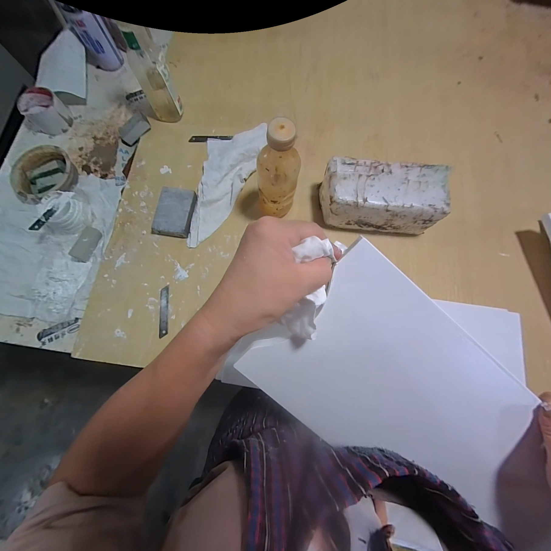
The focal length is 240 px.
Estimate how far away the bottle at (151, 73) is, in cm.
49.0
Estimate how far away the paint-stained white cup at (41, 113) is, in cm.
55.7
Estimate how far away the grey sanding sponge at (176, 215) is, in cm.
49.6
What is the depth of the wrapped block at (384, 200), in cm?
46.8
